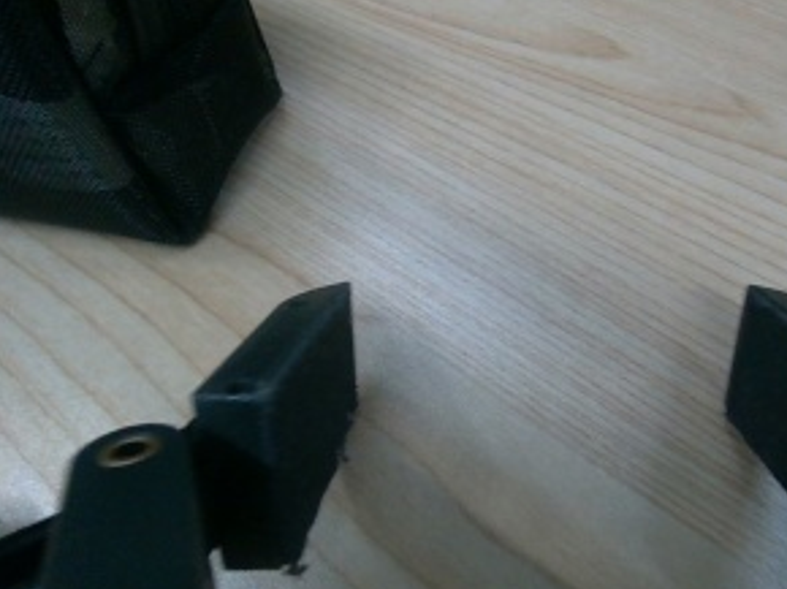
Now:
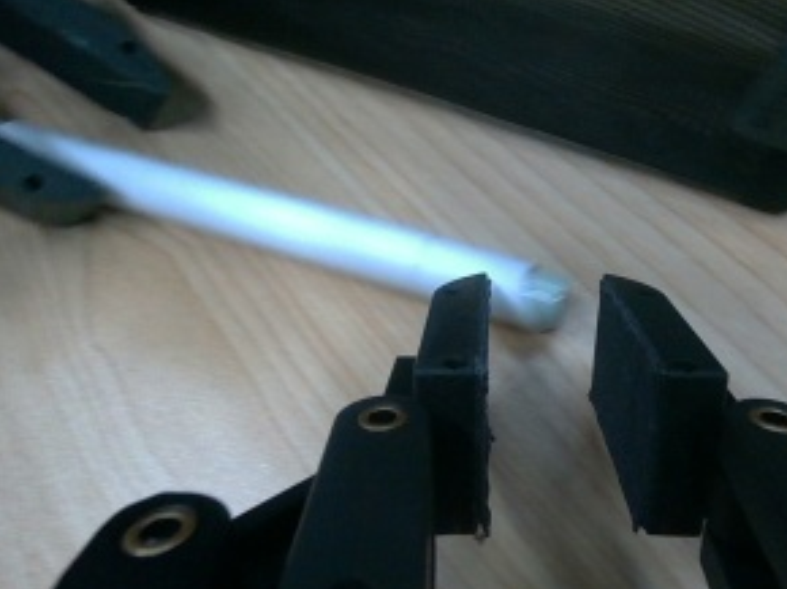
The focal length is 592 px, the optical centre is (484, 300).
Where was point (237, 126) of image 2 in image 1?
out of view
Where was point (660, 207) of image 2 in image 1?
[61, 262]
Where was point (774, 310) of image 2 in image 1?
[157, 355]
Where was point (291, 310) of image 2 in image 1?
out of view
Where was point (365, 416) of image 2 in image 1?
on the gripper
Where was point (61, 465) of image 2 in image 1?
out of view
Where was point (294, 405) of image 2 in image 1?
out of view
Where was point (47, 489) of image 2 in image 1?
out of view
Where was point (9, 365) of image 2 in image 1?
out of view
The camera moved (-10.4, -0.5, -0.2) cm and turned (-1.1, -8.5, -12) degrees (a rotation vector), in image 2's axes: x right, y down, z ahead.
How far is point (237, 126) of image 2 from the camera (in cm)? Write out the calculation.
Match in image 1: out of view, so can't triangulate
Depth ~ 15.0 cm
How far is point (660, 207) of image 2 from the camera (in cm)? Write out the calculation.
Match in image 1: (61, 262)
Lens distortion: small
Without the rotation = (61, 262) rotated by (1.1, 8.5, 12) degrees = (197, 183)
Parallax in x = 197 - 660 = -463 px
Pixels from centre = 197 - 484 = -287 px
Depth = (focal length * move right - pixels from centre * move ahead) / parallax = (592 * (-10.4) - (-287) * (-0.2)) / (-463) = (-6156.8 - 57.4) / (-463) = -6214.2 / (-463) = 13.4 cm
